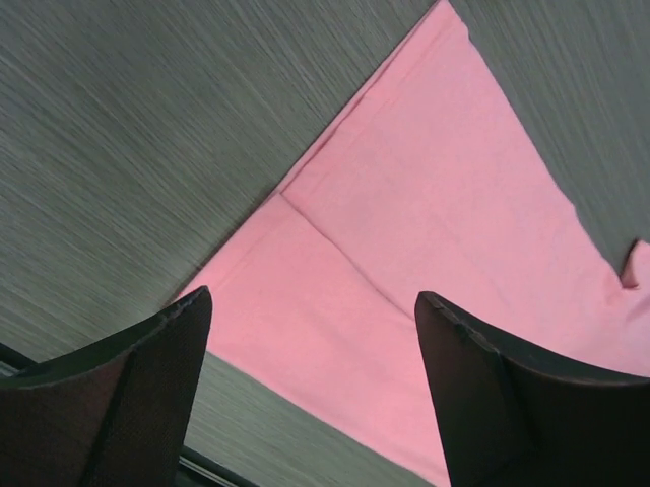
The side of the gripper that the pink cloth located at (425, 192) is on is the right.
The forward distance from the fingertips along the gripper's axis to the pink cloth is 17.0cm.
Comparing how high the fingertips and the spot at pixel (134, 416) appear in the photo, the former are higher.
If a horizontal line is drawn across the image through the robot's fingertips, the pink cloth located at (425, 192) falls above it.
